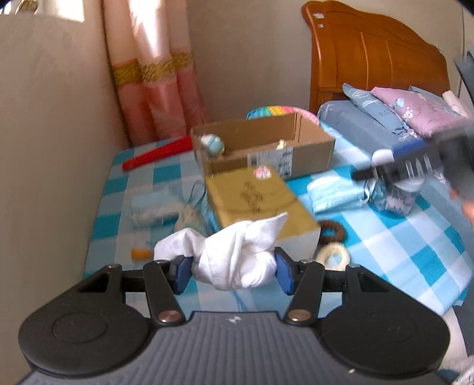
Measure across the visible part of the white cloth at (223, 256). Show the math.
True size ≈ 3.8 cm
Edge pixels: (220, 231), (229, 290)
Size in the image = √((229 - 220)² + (290 - 231)²) = 60 px
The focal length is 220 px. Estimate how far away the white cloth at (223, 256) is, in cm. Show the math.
Depth = focal length × true size / size in the image = 220 × 3.8 / 60 = 13.9 cm
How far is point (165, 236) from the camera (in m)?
0.297
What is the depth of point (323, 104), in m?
1.059
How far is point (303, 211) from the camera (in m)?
0.231
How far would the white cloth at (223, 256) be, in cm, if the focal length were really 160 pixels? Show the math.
Depth = focal length × true size / size in the image = 160 × 3.8 / 60 = 10.1 cm
